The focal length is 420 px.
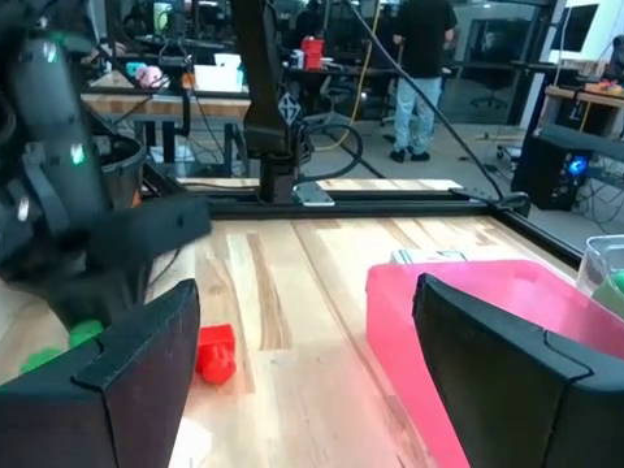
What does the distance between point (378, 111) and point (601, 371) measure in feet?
16.60

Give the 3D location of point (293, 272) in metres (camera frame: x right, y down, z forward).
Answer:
(-0.023, 0.045, 0.498)

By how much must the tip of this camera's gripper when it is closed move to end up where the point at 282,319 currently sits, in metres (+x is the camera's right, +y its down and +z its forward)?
(-0.031, 0.066, 0.306)

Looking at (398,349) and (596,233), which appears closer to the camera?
(398,349)

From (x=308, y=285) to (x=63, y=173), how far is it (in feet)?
0.99

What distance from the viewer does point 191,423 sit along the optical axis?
295mm

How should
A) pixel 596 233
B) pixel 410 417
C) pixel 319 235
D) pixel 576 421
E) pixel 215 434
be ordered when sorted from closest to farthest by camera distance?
pixel 576 421 → pixel 215 434 → pixel 410 417 → pixel 319 235 → pixel 596 233

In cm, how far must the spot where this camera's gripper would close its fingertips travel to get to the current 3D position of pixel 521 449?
5.3

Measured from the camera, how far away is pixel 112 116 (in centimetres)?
141.1

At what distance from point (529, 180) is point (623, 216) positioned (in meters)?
0.64

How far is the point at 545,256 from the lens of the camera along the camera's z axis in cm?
61.0

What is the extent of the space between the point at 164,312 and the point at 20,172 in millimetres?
184

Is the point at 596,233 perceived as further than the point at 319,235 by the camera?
Yes

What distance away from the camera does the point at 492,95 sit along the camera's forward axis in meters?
5.31

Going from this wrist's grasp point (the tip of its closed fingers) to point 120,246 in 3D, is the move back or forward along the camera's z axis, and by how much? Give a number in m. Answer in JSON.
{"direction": "forward", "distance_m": 0.087}

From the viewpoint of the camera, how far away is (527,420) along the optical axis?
0.07m

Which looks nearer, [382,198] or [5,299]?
[5,299]

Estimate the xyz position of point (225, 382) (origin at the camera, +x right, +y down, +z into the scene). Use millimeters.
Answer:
(-69, 119, 333)

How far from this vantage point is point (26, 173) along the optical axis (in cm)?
20.9

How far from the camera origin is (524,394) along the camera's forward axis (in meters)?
0.07

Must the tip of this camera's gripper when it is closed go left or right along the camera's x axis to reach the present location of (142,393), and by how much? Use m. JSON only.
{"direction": "left", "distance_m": 0.029}

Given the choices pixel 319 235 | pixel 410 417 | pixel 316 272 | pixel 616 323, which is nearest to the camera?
pixel 410 417

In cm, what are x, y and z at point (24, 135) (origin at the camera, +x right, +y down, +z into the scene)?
(-15.5, -5.3, 21.3)

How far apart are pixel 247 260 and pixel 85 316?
0.27m

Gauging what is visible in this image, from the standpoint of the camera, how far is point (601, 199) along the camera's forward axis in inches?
133.30

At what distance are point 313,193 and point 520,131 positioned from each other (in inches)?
213.99

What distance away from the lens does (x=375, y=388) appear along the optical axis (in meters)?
0.35
